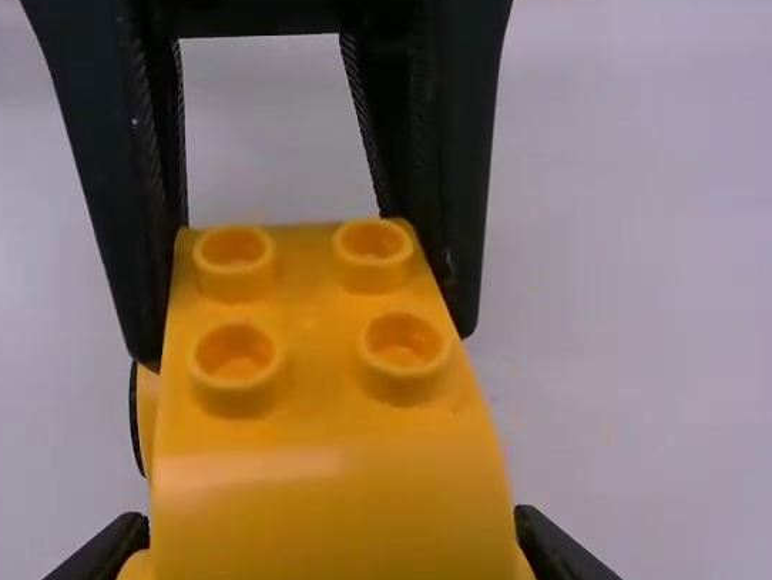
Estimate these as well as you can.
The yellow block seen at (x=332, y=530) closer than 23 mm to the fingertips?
nope
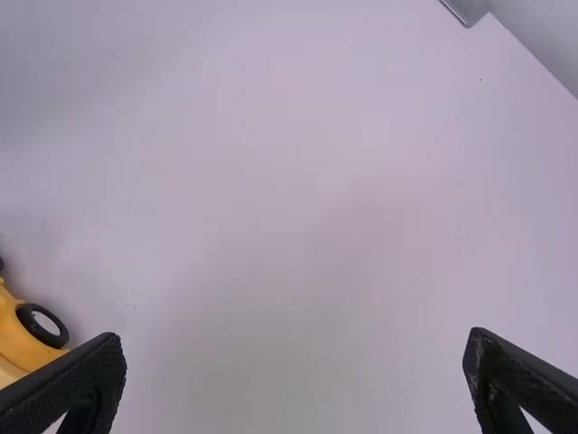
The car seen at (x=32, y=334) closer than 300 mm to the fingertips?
yep
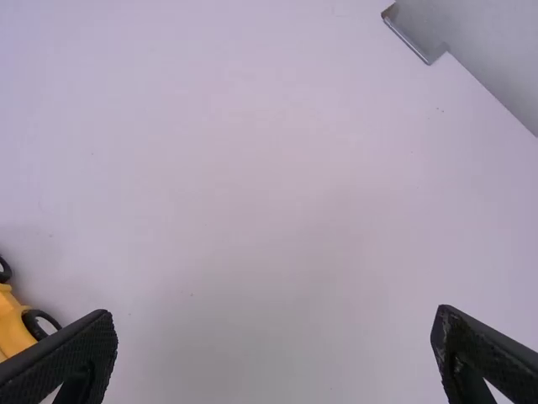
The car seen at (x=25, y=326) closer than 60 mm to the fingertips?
nope
